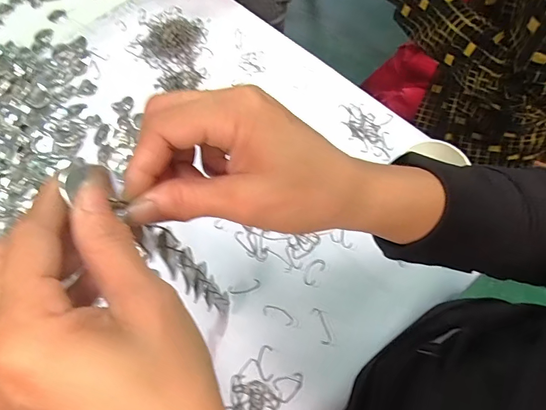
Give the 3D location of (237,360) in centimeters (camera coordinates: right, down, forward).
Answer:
(-4.2, 18.7, 46.8)

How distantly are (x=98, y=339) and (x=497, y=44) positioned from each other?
0.558 m

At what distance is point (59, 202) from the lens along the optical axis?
0.150m

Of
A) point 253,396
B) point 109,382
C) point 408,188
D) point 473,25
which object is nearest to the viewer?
point 109,382

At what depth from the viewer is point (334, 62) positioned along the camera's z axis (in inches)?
73.44

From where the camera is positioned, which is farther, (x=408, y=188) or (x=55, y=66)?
(x=55, y=66)

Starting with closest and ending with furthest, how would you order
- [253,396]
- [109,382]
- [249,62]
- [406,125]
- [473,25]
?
[109,382]
[253,396]
[473,25]
[406,125]
[249,62]

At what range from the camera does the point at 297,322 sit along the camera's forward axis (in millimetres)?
485

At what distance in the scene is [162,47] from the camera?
68.3cm

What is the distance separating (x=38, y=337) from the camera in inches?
4.49

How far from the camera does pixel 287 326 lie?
1.587 feet

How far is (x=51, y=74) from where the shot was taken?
0.672 metres

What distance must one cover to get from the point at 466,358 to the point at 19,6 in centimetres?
95.1

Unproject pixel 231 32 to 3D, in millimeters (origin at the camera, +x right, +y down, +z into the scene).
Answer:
(-76, -321, 720)

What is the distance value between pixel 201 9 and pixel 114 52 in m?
0.182

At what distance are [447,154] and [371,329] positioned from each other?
0.247 metres

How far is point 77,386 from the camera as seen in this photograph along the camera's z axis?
0.377ft

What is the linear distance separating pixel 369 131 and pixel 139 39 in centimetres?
45.5

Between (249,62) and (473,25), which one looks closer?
(473,25)

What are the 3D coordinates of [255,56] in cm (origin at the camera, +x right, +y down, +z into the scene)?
(-3.1, -26.4, 69.1)

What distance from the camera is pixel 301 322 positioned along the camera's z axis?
0.485 metres

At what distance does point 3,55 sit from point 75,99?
0.155 m

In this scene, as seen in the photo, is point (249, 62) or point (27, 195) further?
point (249, 62)
